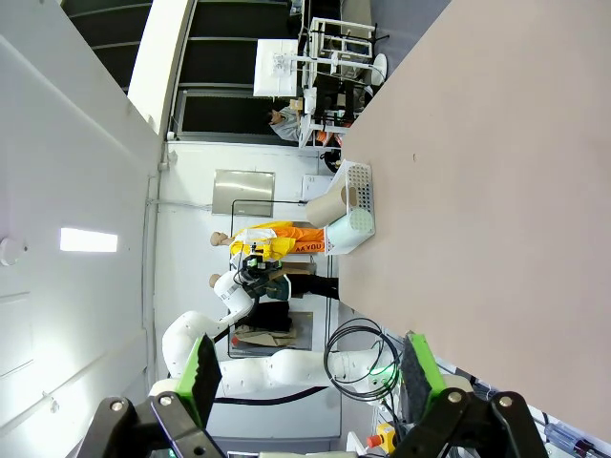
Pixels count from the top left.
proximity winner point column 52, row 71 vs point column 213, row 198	point column 52, row 71
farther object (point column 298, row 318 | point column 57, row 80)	point column 298, row 318
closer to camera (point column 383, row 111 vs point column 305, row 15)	point column 383, row 111
